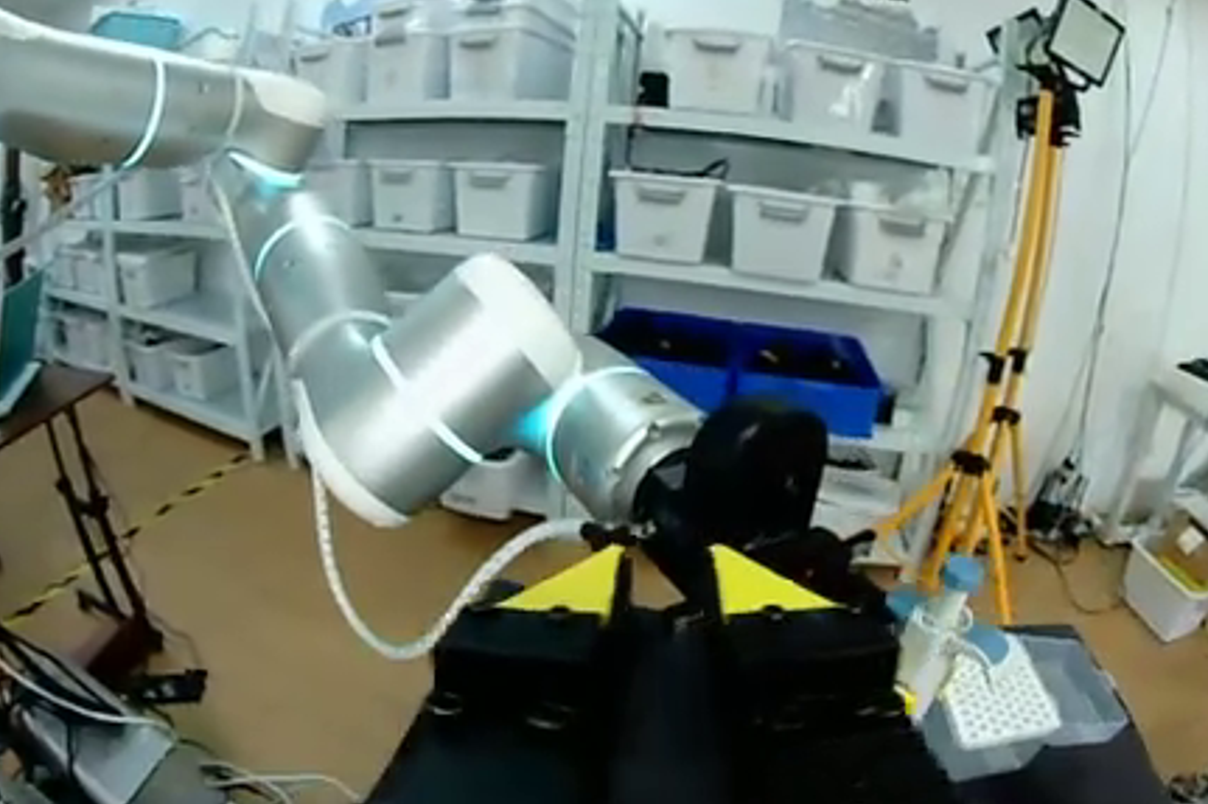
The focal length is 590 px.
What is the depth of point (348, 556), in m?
1.60
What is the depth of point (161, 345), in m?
2.08
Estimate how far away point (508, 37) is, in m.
1.51
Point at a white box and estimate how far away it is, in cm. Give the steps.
Location: (662, 208)
Opposite edges: (616, 212), (711, 221)
Span in the image = √((711 - 616)² + (221 - 212)²) = 95 px
Physical span ≈ 25.4 cm
Distance from the camera = focal length · physical span / span in the image = 590 · 25.4 / 95 = 157.7 cm
